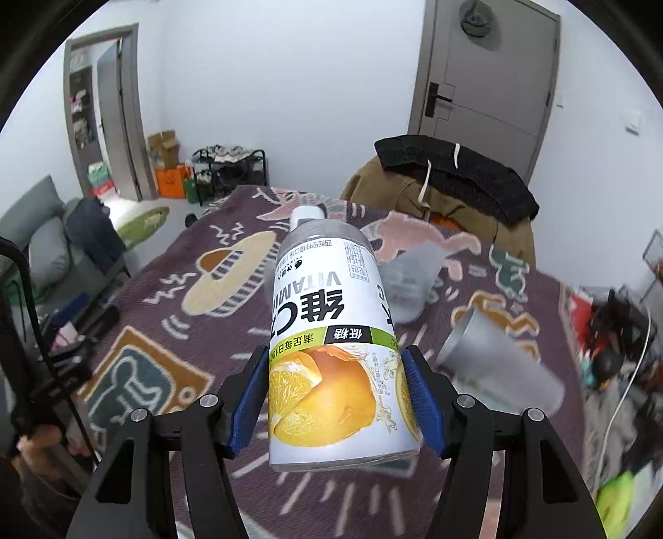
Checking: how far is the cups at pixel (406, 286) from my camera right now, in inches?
about 12.3 in
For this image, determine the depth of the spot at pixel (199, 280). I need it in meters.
about 0.376 m
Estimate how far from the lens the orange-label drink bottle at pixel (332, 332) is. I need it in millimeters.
about 95 mm
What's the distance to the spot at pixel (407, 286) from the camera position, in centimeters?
about 31.2 cm
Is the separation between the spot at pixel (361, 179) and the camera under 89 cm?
yes
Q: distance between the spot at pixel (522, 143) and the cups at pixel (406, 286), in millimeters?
about 1635 mm
